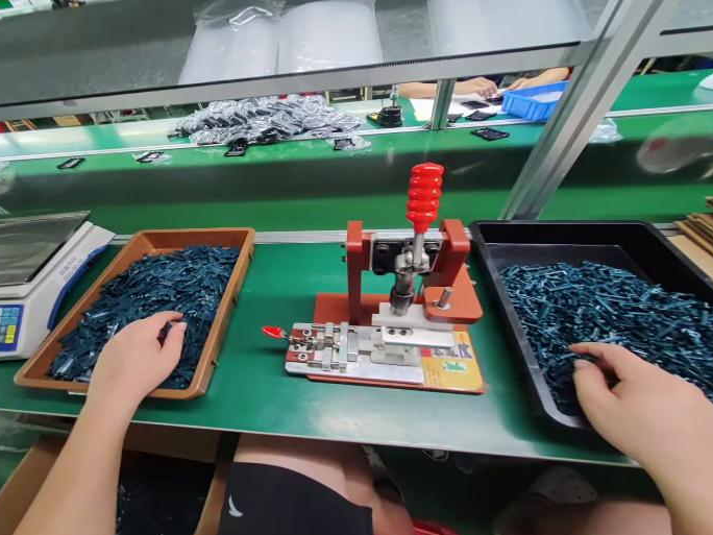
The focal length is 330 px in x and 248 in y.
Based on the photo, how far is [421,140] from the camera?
112.5 cm

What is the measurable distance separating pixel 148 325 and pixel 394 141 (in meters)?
1.146

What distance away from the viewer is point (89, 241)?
540mm

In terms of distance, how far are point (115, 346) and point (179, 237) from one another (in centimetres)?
34.0

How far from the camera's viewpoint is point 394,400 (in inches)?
16.84

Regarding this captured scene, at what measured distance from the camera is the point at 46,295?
0.451 metres

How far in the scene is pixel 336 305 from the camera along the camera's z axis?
50.8 centimetres

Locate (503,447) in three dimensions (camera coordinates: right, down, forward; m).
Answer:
(0.148, 0.249, 0.410)

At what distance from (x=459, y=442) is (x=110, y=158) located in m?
1.348

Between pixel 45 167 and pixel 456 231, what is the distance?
148.5cm

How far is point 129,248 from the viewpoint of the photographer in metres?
0.548

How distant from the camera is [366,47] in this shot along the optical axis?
39.0 cm

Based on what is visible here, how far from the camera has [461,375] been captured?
0.440 metres

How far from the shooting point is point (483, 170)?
1.597 metres

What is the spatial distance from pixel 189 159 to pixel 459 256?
1074 mm

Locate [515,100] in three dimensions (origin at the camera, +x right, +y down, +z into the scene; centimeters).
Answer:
(48.4, -69.0, 106.4)

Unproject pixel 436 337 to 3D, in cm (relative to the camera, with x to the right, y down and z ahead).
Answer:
(8.0, 9.7, 38.1)
